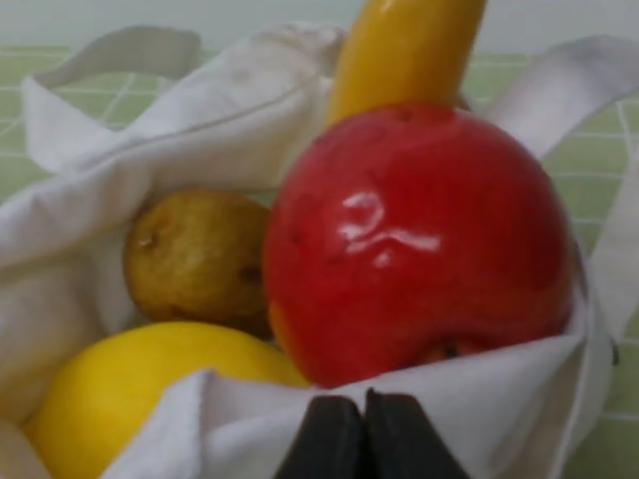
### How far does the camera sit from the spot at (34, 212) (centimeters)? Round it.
27 centimeters.

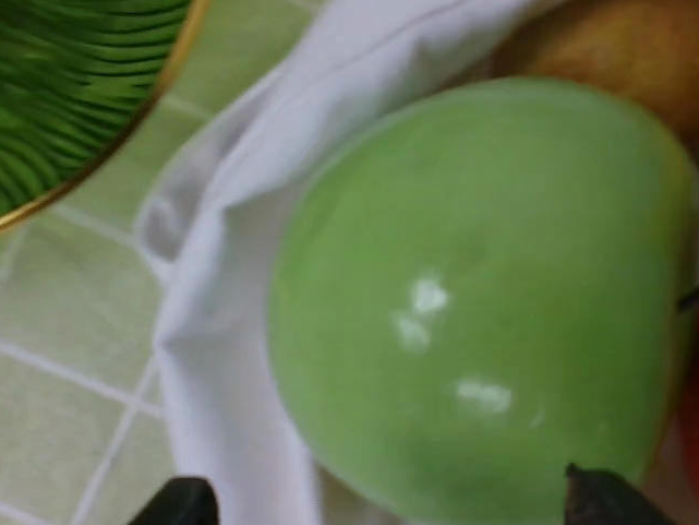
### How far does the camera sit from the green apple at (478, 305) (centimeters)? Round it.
15 centimeters.

